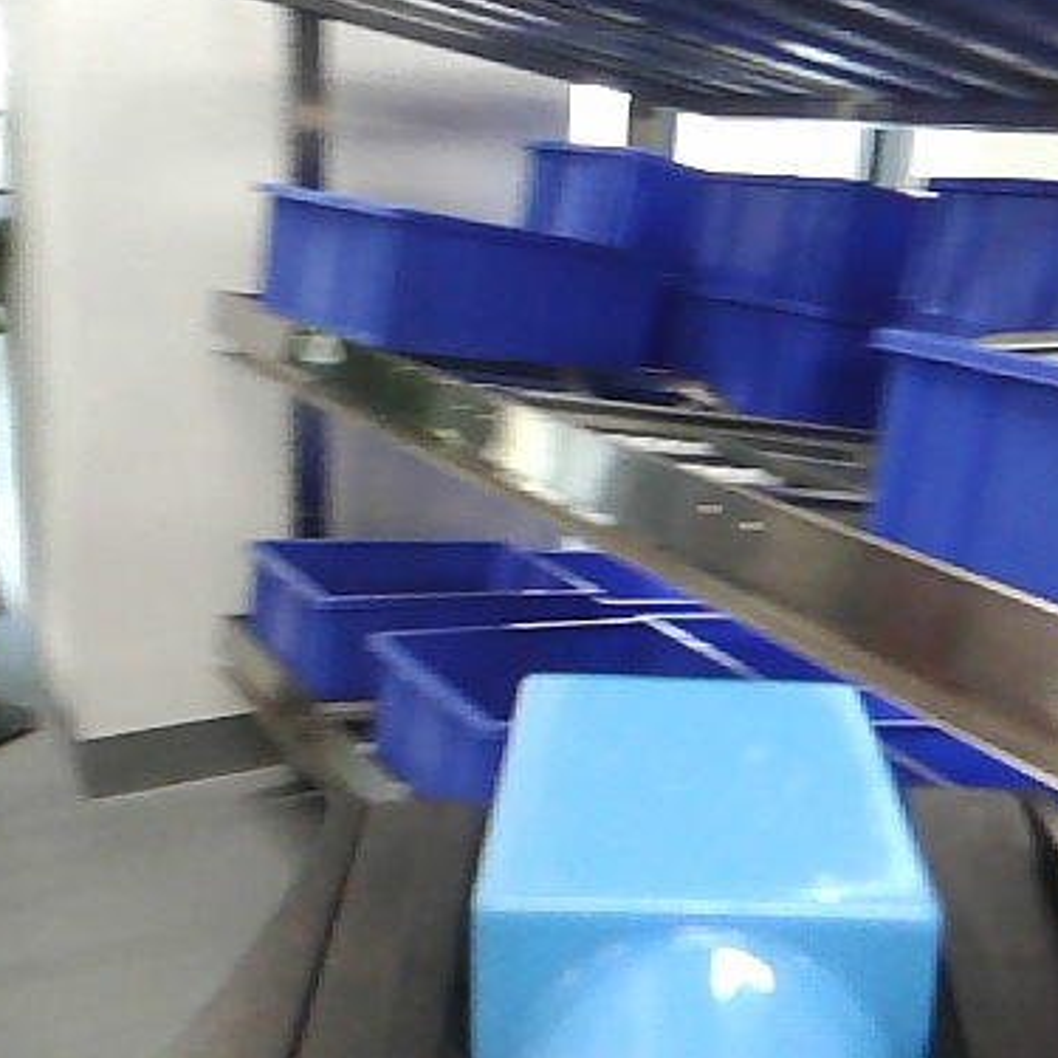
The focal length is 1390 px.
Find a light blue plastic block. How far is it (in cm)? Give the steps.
Pixel: (706, 918)
Opposite edges: (475, 957), (938, 957)
Apparent size = 938 - 475 = 463 px
Actual size ≈ 3.0 cm
Depth = focal length × actual size / apparent size = 1390 × 3.0 / 463 = 9.0 cm
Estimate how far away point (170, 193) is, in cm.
222.2
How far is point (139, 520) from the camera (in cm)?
223.5
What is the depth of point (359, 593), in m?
2.291
